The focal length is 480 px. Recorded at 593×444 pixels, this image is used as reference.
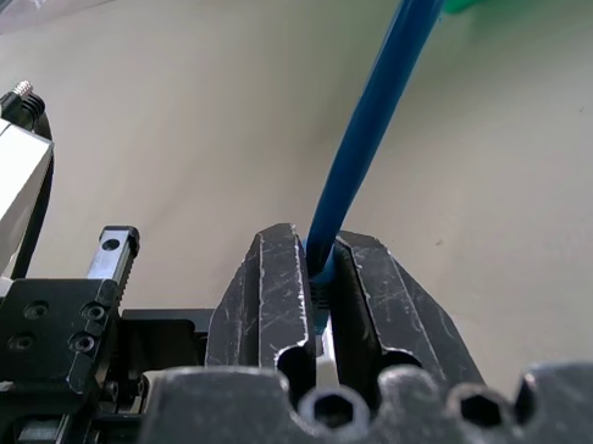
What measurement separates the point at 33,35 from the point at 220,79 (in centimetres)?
39.5

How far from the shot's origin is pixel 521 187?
14.9 cm

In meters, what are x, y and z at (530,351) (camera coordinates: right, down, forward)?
(0.060, 0.033, 0.124)

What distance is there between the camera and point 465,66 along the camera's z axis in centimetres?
18.5

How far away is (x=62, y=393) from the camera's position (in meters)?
0.097

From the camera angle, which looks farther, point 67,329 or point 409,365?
point 67,329

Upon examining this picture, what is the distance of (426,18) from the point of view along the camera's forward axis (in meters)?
0.070

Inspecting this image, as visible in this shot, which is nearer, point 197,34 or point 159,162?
point 159,162

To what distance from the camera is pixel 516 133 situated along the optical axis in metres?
0.159

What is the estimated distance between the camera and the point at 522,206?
5.74 inches

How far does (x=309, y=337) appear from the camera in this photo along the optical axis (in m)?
0.064

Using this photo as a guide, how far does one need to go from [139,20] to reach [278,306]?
0.386m

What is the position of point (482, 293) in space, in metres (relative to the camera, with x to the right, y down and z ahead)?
(0.053, 0.020, 0.139)

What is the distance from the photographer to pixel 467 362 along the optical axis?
65mm

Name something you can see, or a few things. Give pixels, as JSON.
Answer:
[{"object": "blue cable", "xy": [380, 110]}]

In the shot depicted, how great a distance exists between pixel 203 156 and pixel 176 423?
208 mm

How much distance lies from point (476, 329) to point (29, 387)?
11.1 centimetres
